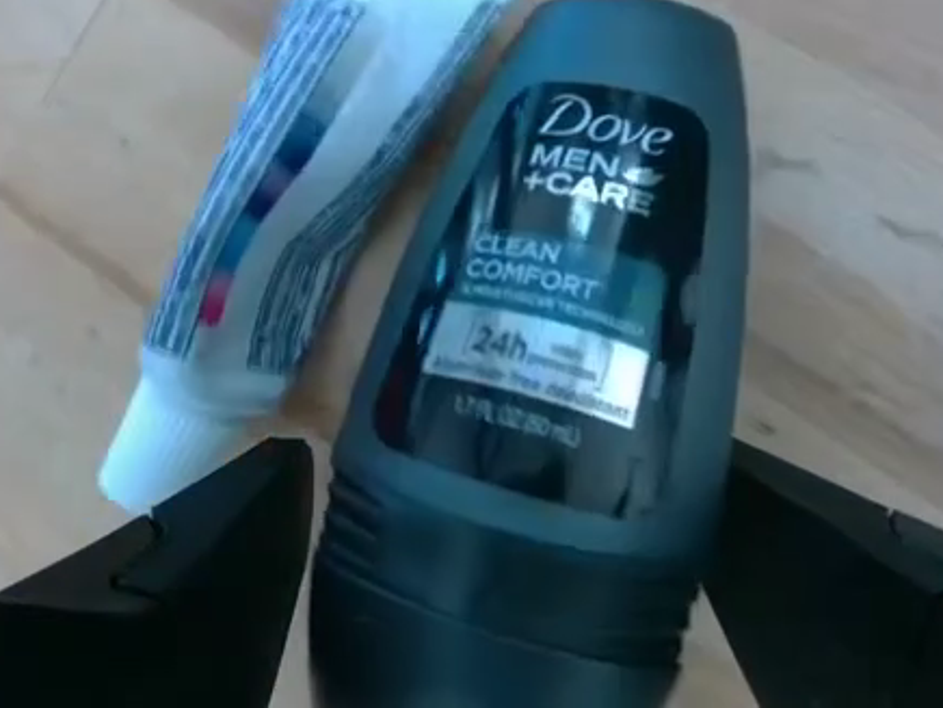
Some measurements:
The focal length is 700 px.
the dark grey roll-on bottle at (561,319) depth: 75 millimetres
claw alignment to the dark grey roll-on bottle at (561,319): Right: 5 millimetres, then up: 30 millimetres
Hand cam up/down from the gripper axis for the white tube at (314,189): Up
